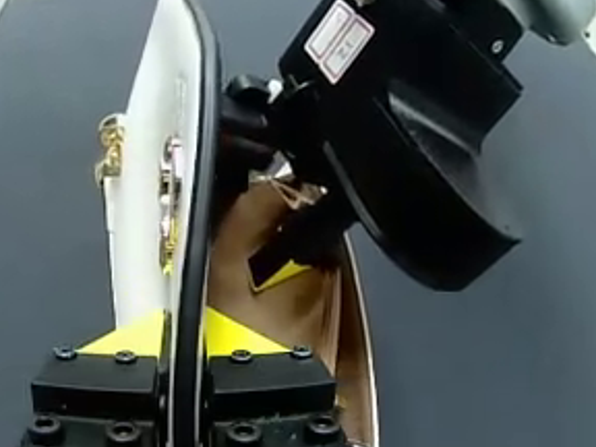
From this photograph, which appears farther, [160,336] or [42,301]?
[42,301]

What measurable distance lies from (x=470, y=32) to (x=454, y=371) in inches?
10.74

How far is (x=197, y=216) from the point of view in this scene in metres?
0.100

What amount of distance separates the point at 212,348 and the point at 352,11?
12.1cm

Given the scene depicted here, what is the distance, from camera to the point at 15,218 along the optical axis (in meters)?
0.346

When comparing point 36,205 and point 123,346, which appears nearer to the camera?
point 123,346

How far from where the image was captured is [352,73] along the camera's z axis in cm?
14.3

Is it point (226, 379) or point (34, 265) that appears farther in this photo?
point (34, 265)

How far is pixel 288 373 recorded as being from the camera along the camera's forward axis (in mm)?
91

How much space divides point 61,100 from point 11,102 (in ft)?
0.229

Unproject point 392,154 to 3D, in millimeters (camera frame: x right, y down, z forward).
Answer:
(29, -20, 129)

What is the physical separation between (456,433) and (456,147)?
253 millimetres

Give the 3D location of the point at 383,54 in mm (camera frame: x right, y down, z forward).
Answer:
(30, -54, 136)

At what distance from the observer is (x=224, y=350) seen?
9.9cm

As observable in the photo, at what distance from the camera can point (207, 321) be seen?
0.363 ft

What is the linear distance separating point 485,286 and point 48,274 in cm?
38.0

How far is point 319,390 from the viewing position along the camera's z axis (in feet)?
0.286

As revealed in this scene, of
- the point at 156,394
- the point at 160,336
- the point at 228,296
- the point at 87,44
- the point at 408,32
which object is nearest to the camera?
the point at 156,394

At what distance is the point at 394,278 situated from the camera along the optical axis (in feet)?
1.204

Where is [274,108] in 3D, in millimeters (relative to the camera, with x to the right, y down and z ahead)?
(-9, -46, 172)

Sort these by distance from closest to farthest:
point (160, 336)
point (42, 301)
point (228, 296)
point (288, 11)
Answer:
point (160, 336), point (228, 296), point (42, 301), point (288, 11)

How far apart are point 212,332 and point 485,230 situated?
0.083 m

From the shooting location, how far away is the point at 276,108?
6.74 inches
